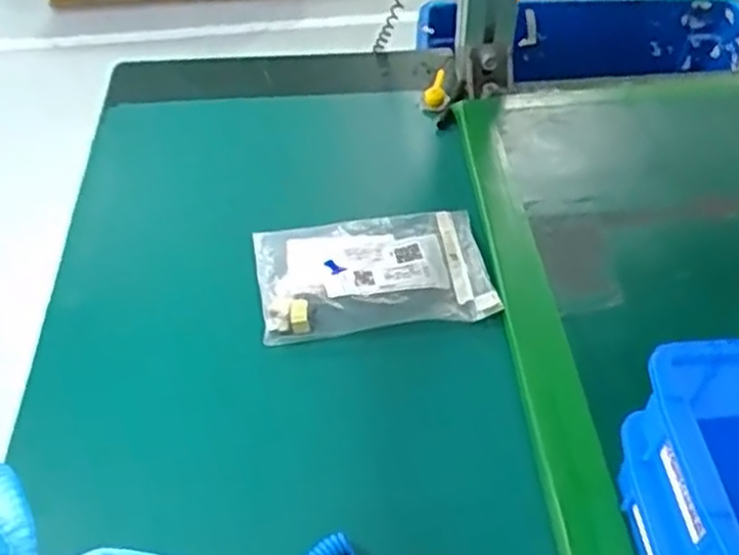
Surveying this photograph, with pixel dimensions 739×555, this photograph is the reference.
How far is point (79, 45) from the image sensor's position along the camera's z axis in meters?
1.334

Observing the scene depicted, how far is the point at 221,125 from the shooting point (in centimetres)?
60.5

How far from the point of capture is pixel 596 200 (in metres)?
0.497

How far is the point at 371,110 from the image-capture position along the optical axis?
606 millimetres

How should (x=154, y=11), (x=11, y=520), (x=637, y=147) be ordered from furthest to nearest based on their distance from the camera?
(x=154, y=11), (x=637, y=147), (x=11, y=520)

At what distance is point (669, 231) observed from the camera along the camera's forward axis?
1.576 ft

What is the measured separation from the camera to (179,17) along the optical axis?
1361 millimetres

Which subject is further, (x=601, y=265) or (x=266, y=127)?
(x=266, y=127)

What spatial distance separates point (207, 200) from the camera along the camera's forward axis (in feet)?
2.326

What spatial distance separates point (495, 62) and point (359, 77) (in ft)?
0.407

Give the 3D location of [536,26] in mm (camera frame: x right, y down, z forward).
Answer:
(215, -323, 964)

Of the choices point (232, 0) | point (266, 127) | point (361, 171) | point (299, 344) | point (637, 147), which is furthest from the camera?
point (232, 0)

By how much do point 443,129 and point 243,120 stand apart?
0.161 meters

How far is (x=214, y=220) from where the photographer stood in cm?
73.6

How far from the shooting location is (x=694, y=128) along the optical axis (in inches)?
20.86

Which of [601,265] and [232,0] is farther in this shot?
[232,0]

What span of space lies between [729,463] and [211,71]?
1.486ft

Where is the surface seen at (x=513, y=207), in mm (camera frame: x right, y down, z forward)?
(94, -46, 488)

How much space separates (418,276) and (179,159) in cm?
29.0

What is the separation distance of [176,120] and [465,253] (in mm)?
267

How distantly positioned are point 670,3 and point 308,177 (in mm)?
559

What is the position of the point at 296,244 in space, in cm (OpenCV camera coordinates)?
(-4.7, -2.2, 48.6)

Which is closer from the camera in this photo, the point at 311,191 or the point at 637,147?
the point at 637,147
